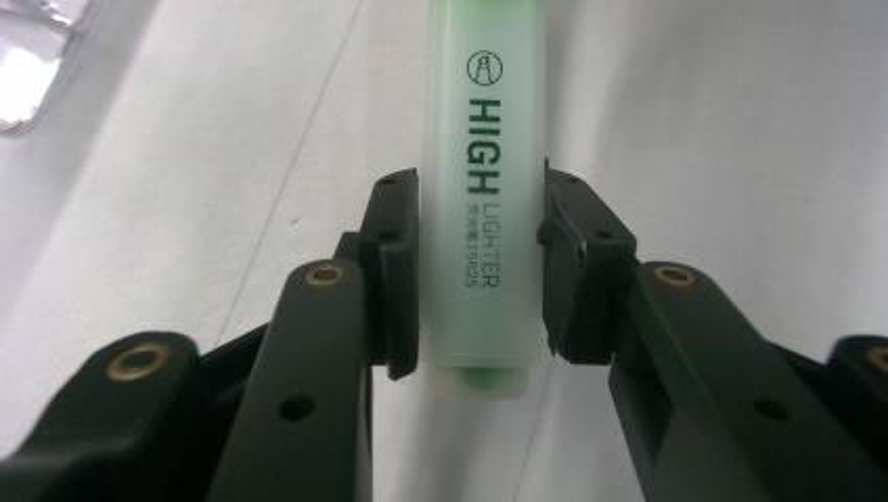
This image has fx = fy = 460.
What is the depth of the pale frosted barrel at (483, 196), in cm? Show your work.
Physical size ≈ 2.1 cm
Edge pixels: (421, 195), (542, 198)
Size in the image = √((542 − 421)² + (198 − 195)²) = 121 px
Distance from the camera = focal length × physical size / size in the image = 460 × 2.1 / 121 = 8.0 cm
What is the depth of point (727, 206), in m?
0.127
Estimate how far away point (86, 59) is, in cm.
15.7
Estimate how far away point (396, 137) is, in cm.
14.1
